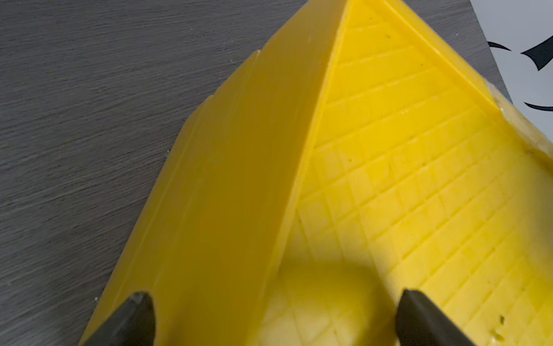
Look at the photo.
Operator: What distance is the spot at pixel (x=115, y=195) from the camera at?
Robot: about 266 millimeters
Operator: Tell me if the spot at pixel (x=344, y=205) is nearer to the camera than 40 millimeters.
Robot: no
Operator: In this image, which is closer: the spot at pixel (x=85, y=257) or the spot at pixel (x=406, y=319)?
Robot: the spot at pixel (x=406, y=319)
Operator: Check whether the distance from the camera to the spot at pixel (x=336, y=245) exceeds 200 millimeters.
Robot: no
